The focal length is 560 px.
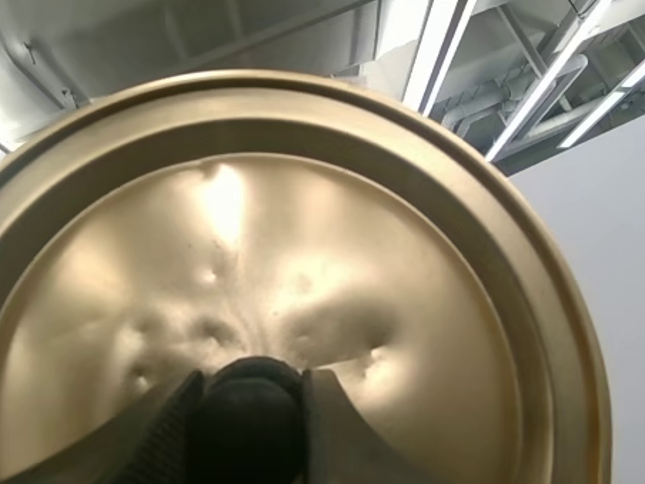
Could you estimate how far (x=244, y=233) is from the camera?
0.475 ft

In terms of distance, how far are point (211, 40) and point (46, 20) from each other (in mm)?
631

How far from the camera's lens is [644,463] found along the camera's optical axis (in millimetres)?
484

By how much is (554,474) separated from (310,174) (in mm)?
96

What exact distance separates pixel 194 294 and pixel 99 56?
2355 mm

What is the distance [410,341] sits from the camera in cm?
14.1

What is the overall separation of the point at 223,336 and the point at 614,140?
27.20 inches

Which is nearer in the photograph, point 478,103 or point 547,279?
point 547,279

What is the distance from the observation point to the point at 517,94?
13.735 ft

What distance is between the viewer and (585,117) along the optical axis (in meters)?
4.299

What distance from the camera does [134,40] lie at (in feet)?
7.220

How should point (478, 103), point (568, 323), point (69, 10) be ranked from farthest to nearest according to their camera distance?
1. point (478, 103)
2. point (69, 10)
3. point (568, 323)

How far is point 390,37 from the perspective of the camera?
2665mm

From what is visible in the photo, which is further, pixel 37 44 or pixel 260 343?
pixel 37 44

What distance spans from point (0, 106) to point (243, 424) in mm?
2549

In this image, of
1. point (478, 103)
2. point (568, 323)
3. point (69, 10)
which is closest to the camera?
point (568, 323)

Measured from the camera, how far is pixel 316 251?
0.145 meters

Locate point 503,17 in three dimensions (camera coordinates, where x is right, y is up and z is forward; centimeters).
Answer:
(111.9, 139.2, 348.0)

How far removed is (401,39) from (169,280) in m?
2.773

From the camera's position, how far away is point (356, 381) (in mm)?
138

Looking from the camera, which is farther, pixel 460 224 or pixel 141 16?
pixel 141 16

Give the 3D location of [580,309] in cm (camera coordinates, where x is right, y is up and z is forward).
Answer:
(6.2, -1.6, 13.5)

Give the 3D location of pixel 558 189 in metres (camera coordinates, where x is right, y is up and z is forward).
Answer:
(0.282, 0.063, 0.669)
